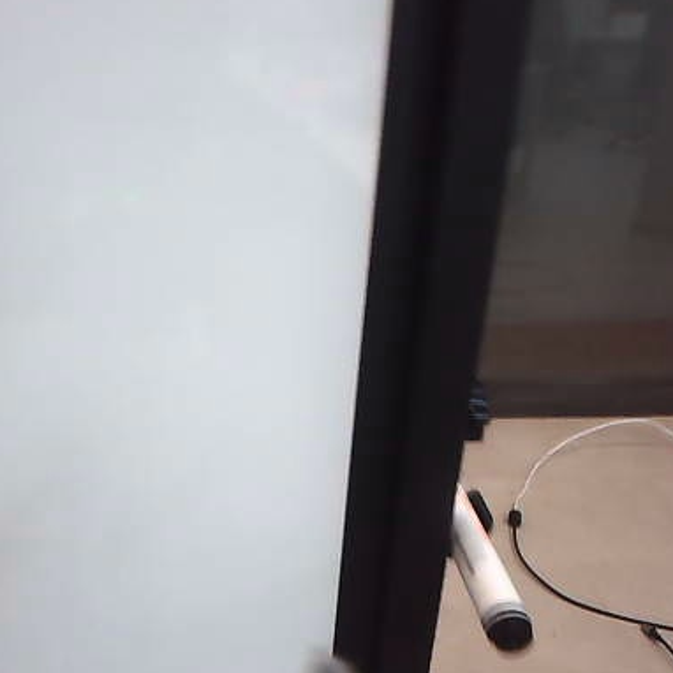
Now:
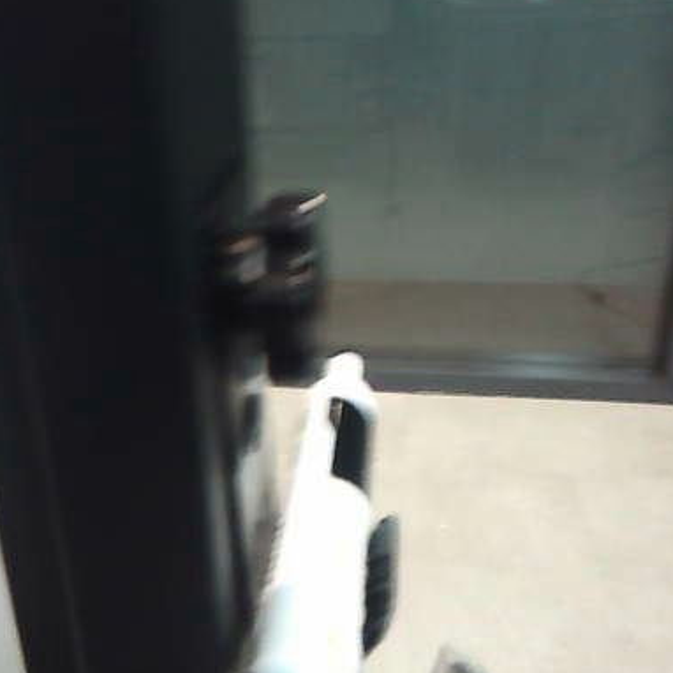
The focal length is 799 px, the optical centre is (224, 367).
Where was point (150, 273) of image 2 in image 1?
[448, 412]
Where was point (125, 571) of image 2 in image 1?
[417, 507]
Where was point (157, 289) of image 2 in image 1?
[449, 416]
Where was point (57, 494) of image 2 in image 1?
[398, 482]
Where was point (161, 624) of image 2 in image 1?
[425, 526]
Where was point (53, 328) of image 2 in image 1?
[413, 429]
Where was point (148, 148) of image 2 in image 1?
[455, 379]
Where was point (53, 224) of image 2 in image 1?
[422, 399]
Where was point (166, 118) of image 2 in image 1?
[460, 371]
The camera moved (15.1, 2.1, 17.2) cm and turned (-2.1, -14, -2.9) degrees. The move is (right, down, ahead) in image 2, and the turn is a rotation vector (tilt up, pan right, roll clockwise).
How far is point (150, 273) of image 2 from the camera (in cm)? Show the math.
Match in image 1: (448, 412)
Lens distortion: small
Without the rotation = (448, 412) rotated by (2.1, 14, 2.9) degrees = (676, 404)
Parallax in x = 676 - 150 = 526 px
Pixels from centre = 676 - 224 = 452 px
Depth = (focal length * move right - pixels from centre * move ahead) / parallax = (799 * 15.1 - 452 * 17.2) / 526 = (12064.9 - 7774.4) / 526 = 4290.5 / 526 = 8.2 cm
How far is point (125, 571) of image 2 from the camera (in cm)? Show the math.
Match in image 1: (417, 507)
Lens distortion: small
Without the rotation = (417, 507) rotated by (2.1, 14, 2.9) degrees = (632, 504)
Parallax in x = 632 - 125 = 507 px
Pixels from centre = 632 - 224 = 408 px
Depth = (focal length * move right - pixels from centre * move ahead) / parallax = (799 * 15.1 - 408 * 17.2) / 507 = (12064.9 - 7017.6) / 507 = 5047.3 / 507 = 10.0 cm
